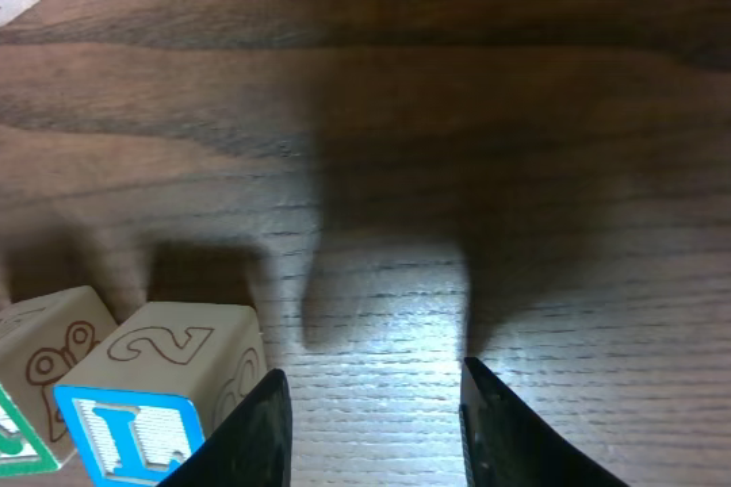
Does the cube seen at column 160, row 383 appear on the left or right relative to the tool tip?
Left.
